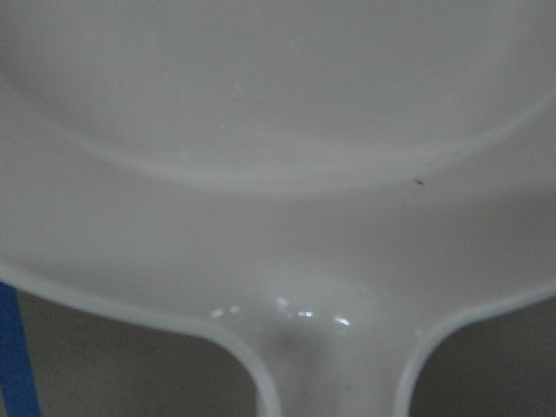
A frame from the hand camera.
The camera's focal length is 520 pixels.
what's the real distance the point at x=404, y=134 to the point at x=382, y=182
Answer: 2.2 cm
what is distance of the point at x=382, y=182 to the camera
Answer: 15.3 cm
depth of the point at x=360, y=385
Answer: 10.4 cm
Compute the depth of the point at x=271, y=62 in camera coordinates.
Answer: 15.3 cm
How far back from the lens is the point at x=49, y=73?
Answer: 13.6 cm
